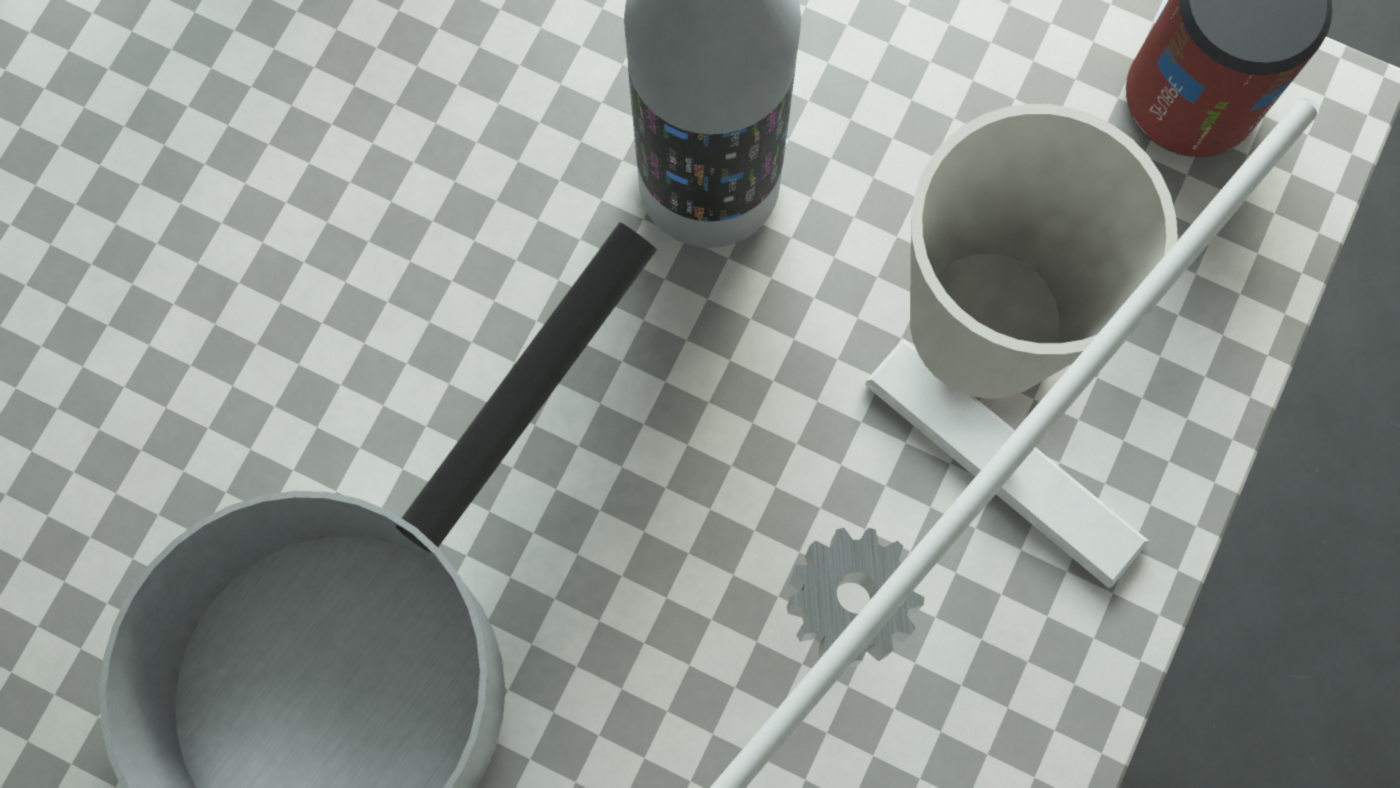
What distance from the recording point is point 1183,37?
2.623ft

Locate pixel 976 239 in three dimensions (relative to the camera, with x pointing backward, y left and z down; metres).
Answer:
(-0.532, -0.089, -0.050)

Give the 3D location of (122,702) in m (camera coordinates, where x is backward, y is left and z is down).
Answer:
(-0.743, 0.260, 0.139)

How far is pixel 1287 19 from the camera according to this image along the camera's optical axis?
79.1 cm

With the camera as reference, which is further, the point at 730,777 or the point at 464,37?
the point at 464,37

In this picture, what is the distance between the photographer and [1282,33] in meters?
0.79

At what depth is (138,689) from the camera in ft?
2.51

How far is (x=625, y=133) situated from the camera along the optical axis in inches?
35.19

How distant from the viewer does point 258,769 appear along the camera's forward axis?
2.644 ft

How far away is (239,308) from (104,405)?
3.33 inches

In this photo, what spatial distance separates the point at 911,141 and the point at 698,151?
18.4 cm

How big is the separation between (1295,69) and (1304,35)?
0.053 feet

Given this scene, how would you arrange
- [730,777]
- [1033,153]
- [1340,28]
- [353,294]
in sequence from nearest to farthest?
[730,777]
[1033,153]
[353,294]
[1340,28]

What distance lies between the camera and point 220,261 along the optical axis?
875mm

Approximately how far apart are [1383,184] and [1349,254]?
0.08 meters

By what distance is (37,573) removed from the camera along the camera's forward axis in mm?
834

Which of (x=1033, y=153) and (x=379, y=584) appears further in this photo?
(x=379, y=584)
